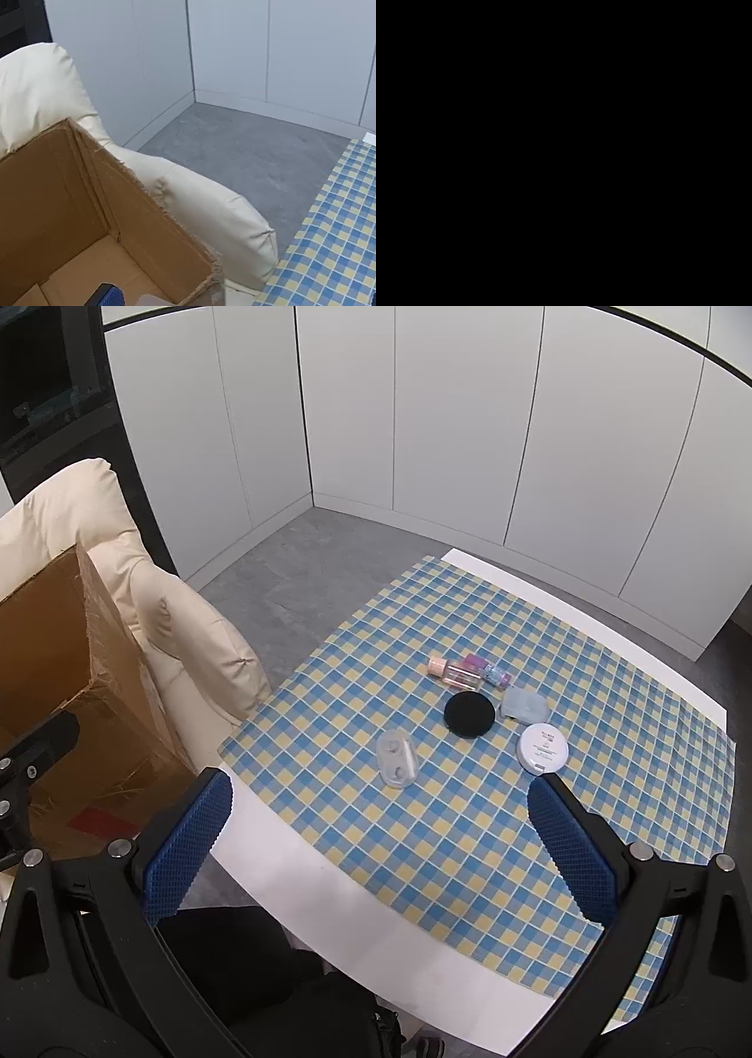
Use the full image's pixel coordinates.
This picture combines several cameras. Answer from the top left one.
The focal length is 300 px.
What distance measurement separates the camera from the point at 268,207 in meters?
1.002

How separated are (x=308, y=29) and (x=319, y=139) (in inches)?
20.10

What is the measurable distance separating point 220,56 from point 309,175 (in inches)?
28.19

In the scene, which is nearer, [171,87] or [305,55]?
[305,55]

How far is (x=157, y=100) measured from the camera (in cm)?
139.8

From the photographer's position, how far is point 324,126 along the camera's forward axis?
128.1cm

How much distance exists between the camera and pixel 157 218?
247 mm

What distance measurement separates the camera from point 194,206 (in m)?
0.363

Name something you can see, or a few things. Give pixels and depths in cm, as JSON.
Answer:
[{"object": "brown box", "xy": [56, 244], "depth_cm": 39.2}]

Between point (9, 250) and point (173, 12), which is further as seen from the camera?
point (173, 12)

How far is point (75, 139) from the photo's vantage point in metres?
0.350

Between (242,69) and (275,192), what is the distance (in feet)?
2.090

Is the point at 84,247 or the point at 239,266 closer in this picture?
the point at 239,266

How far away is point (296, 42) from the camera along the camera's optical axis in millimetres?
1139

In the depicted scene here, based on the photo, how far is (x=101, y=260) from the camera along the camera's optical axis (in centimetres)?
41.9

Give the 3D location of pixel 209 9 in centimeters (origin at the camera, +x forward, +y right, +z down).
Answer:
(127.3, 7.0, -67.8)

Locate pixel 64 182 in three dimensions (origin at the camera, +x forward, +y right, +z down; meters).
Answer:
(0.367, -0.164, 0.031)

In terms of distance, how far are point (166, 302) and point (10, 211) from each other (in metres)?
0.231
